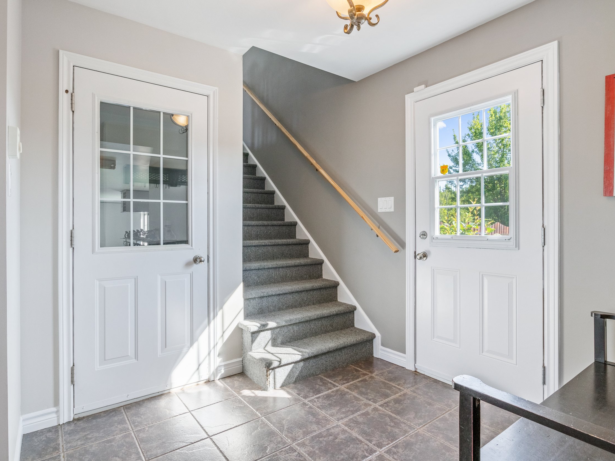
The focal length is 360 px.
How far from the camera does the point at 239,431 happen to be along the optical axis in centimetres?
191

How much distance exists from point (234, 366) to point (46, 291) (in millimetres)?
1310

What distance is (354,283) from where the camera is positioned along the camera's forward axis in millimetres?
3219

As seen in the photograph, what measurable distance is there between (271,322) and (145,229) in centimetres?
109

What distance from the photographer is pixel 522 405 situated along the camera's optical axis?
0.87 metres

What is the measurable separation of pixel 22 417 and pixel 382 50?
10.3 ft

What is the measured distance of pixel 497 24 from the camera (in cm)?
222

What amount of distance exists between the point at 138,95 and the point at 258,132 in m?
2.45

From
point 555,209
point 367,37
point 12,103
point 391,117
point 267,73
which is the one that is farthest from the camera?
point 267,73

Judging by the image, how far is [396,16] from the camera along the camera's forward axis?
7.06 ft

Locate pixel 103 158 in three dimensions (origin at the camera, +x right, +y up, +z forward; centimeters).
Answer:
(-123, 44, 215)

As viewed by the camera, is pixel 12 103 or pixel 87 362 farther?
pixel 87 362

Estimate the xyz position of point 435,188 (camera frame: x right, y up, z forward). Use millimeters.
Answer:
(910, 298, 2558)

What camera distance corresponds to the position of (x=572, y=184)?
1.94m

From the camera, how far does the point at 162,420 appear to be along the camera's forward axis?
2.02m

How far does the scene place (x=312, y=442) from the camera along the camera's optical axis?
182 centimetres

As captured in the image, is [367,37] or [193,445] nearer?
[193,445]

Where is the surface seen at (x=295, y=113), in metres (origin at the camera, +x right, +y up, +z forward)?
(-0.13, 1.28, 3.95)

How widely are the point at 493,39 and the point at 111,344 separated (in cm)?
300

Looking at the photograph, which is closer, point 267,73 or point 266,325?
point 266,325

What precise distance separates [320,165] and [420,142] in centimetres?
118

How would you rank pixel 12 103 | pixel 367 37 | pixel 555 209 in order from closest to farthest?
pixel 12 103
pixel 555 209
pixel 367 37

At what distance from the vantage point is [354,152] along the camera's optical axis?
10.5 feet
